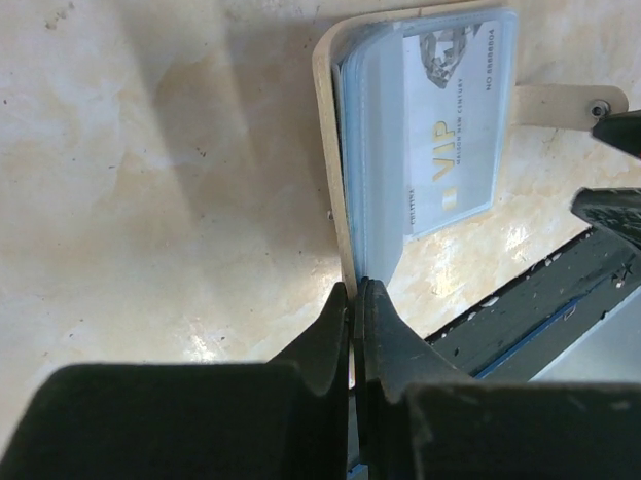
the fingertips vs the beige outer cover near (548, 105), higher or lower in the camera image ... lower
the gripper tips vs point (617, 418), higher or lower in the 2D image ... higher
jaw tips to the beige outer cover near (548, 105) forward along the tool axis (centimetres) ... 10.4
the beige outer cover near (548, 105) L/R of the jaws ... right
